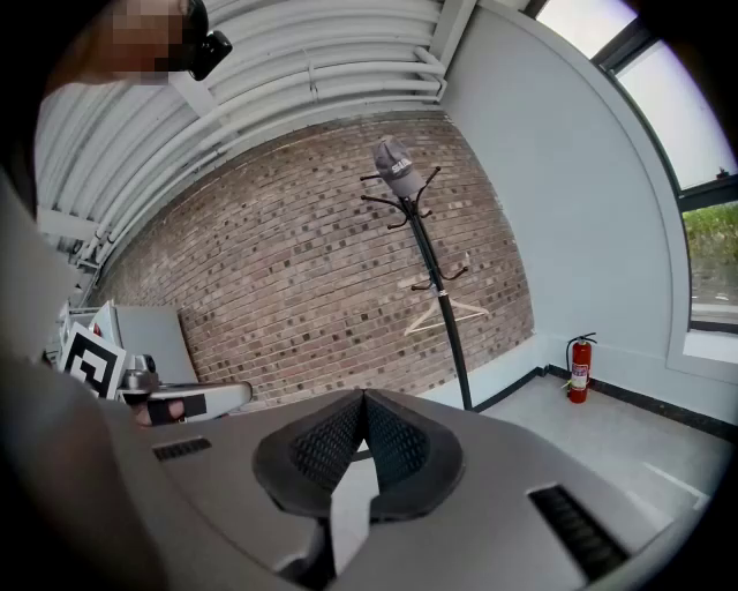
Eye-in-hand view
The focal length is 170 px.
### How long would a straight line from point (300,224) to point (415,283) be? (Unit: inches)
32.8 in

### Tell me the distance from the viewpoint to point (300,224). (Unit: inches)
40.7 in

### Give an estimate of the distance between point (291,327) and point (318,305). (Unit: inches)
8.9 in

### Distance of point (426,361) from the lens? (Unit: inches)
42.8 in

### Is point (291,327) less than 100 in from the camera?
Yes

